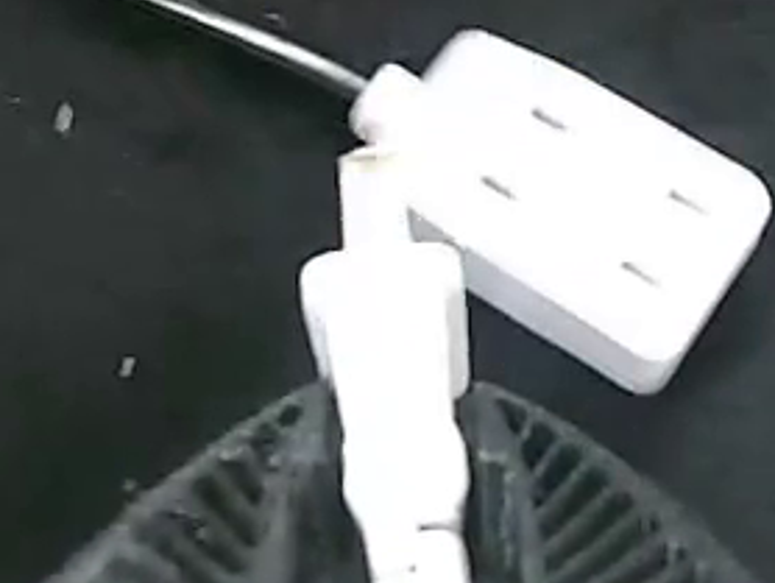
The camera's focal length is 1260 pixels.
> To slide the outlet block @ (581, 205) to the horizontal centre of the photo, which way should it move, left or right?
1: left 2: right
1
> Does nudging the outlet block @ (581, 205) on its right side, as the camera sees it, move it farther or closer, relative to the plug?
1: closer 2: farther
1
